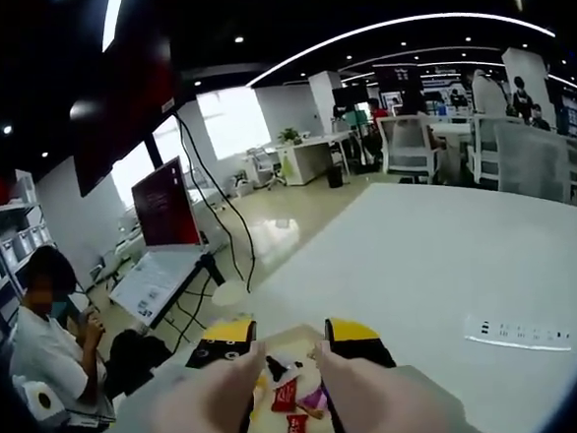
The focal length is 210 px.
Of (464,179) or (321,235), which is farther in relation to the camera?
(464,179)

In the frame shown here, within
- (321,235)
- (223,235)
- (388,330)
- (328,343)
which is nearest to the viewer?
(328,343)

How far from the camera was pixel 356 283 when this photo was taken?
39.7cm

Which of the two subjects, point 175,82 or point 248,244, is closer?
point 175,82

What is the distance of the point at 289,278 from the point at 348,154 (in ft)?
13.180

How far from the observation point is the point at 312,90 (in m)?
5.352

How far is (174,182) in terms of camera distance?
461mm

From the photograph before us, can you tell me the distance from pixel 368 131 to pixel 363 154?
18.95 inches

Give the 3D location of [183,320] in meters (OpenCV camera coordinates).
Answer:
(-0.859, 0.839, 1.387)

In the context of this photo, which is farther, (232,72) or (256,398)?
(232,72)

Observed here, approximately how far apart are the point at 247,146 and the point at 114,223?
3.533m

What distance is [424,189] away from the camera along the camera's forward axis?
666mm

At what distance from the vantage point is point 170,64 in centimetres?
22.9

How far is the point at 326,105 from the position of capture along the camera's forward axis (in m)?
5.340

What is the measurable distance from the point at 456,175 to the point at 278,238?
2194 mm

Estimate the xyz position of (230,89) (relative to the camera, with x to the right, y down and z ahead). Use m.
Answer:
(-1.442, -3.199, 4.359)

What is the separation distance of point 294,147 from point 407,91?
2.281m

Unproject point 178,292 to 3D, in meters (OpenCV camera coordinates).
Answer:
(-0.245, 0.168, 0.394)

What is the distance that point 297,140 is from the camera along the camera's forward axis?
373.0 centimetres

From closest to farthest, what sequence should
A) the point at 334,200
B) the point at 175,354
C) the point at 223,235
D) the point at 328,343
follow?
the point at 328,343
the point at 175,354
the point at 223,235
the point at 334,200

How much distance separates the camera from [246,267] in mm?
2002

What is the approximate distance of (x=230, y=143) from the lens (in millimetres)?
4590

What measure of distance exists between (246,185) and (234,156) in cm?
83.7
